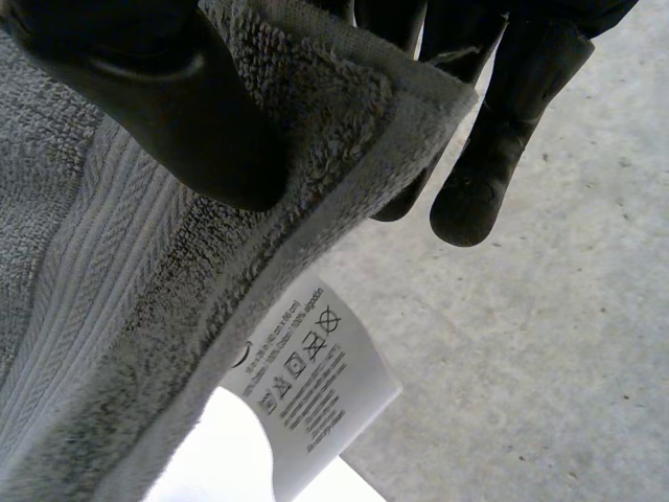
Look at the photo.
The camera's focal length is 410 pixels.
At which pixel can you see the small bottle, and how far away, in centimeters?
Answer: not visible
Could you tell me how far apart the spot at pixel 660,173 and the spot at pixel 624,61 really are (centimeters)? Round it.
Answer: approximately 17 cm
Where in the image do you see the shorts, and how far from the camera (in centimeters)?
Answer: shorts not visible
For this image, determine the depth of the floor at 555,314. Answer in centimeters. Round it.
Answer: approximately 63 cm
